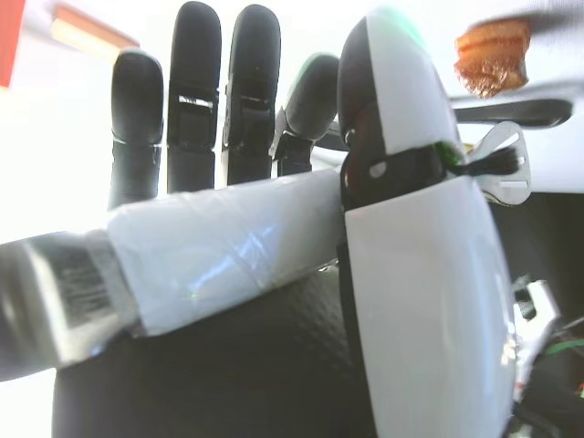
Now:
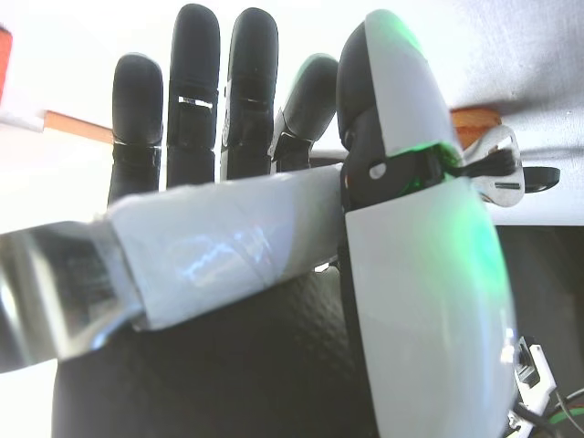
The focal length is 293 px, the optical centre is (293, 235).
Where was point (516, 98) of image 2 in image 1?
[551, 8]
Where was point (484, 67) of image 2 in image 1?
out of view
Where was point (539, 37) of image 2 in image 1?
out of view
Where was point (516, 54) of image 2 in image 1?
out of view
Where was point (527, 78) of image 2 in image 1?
out of view
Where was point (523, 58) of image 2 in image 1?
out of view
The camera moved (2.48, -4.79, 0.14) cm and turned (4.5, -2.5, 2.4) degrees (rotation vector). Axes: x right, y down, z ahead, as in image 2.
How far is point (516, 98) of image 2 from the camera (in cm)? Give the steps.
In image 1: (551, 8)
Lens distortion: too large to triangulate
Depth ≈ 15.1 cm
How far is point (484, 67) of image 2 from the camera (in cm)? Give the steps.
In image 1: out of view, so can't triangulate
Depth ≈ 13.2 cm
